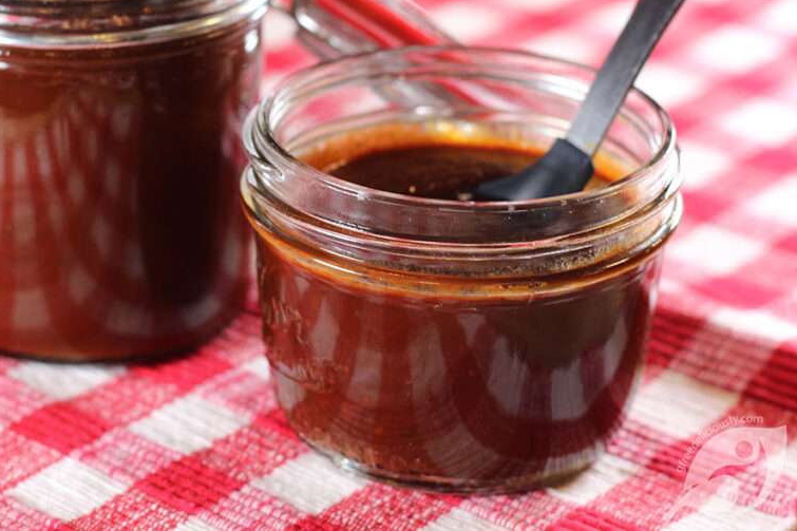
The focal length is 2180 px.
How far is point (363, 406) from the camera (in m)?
0.442
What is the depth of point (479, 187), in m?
0.466
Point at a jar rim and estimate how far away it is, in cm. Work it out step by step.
Position in the image: (405, 205)
Edge pixels: (244, 136), (678, 172)
Span in pixels = √((678 − 244)² + (172 − 136)²) = 435 px
Physical span ≈ 8.8 cm
Depth = focal length × physical span ÷ span in pixels = 2180 × 8.8 ÷ 435 = 44.1 cm
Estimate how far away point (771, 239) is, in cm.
55.6
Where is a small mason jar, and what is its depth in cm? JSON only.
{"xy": [69, 107], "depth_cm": 46.5}
